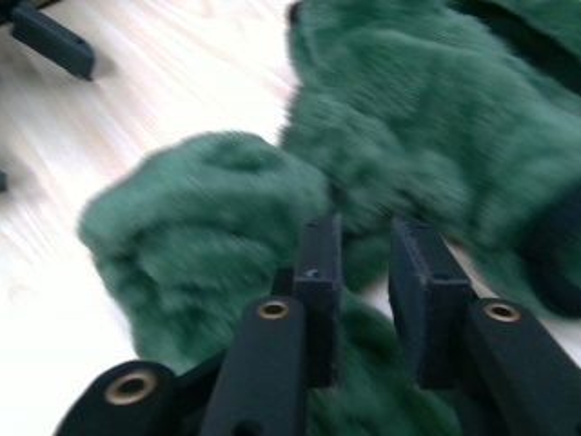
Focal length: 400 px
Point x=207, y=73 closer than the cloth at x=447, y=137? Nope.
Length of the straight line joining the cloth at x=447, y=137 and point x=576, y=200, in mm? I get 47 mm.
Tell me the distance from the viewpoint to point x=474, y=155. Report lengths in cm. Maybe 13.3 cm.
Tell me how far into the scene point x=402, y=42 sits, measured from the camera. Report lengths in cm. 14.3 cm from the camera.
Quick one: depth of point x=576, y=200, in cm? Maybe 10.8 cm.
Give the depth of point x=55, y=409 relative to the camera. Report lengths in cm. Roughly 15.0 cm.
